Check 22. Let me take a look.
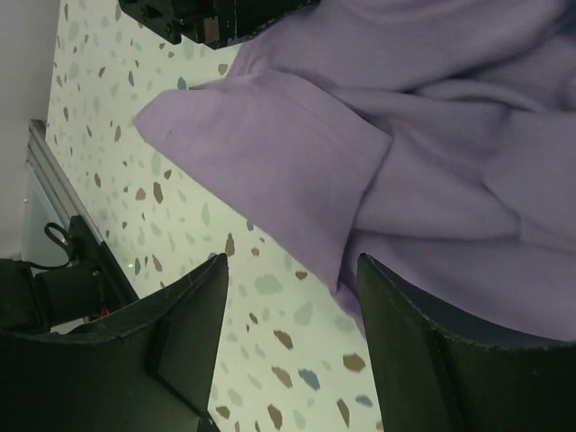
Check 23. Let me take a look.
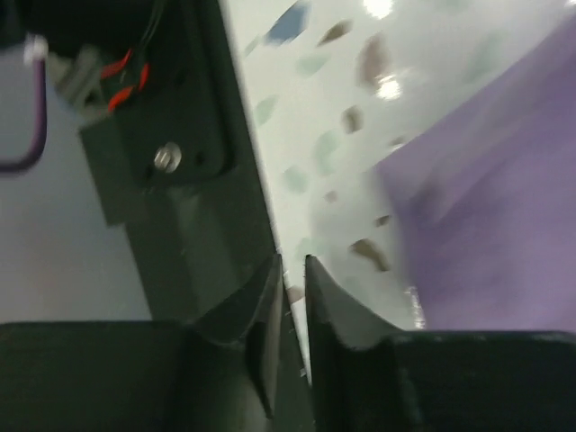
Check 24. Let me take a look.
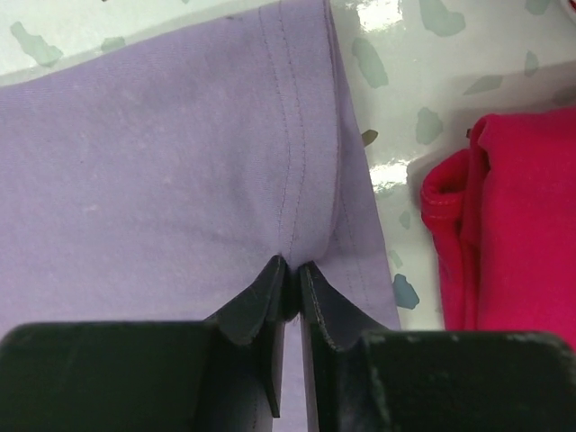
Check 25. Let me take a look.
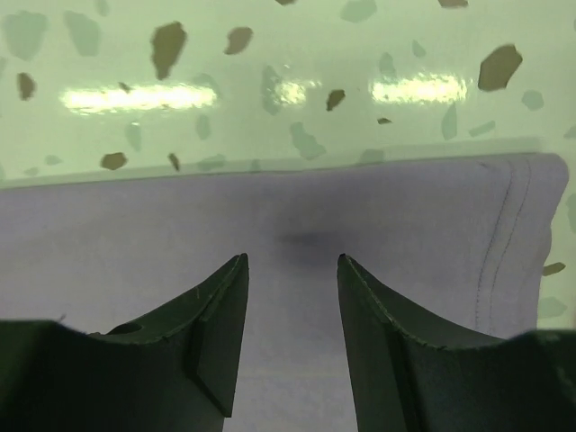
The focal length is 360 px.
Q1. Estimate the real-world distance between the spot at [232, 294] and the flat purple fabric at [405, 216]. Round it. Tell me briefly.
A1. Approximately 4 inches.

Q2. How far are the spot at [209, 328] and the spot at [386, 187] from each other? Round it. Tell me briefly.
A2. About 4 inches apart.

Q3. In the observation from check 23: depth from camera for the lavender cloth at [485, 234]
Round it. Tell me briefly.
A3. Somewhere near 5 inches.

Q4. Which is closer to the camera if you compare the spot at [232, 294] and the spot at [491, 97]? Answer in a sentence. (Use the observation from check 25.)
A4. The spot at [232, 294] is the nearer one.

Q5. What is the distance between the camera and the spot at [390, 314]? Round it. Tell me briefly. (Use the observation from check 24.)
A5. Roughly 7 inches from the viewpoint.

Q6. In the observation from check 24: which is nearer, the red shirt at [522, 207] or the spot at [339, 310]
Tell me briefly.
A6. Should be the spot at [339, 310].

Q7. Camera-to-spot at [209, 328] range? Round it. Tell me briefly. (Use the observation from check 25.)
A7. Roughly 3 inches from the viewpoint.

